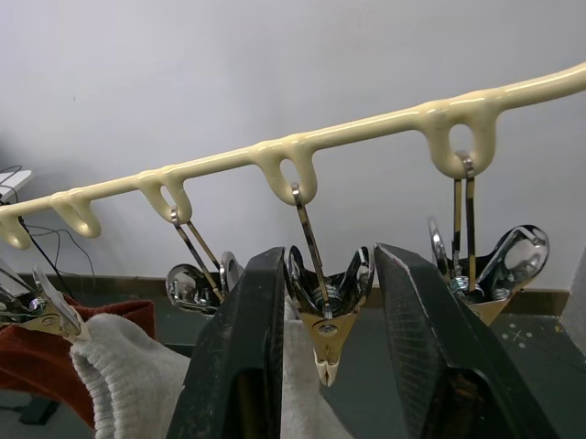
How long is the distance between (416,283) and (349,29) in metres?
0.76

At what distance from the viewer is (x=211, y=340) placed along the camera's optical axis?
0.07 m

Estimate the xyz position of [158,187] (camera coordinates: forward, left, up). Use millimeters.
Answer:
(124, 47, 10)

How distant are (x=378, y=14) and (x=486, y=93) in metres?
0.71

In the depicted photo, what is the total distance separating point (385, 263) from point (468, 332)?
0.115 ft

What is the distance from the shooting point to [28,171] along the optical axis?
92.9cm

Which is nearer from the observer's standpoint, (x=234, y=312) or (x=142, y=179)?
(x=234, y=312)

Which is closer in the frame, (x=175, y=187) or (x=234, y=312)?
(x=234, y=312)

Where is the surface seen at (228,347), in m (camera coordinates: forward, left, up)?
(0.064, 0.012, -0.023)

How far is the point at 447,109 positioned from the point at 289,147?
0.04 metres

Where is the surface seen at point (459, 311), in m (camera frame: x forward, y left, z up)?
(0.068, -0.032, -0.018)

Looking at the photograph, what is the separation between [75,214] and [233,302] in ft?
0.33

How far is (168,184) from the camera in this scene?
0.400 ft

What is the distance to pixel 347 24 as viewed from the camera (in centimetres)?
70.9

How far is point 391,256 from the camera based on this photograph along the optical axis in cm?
9.3

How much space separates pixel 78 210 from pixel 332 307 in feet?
0.34

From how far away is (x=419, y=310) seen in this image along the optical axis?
0.230ft

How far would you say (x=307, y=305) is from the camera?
0.12 m

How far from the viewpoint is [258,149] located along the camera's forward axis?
111 mm

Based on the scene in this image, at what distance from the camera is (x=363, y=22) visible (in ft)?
2.31
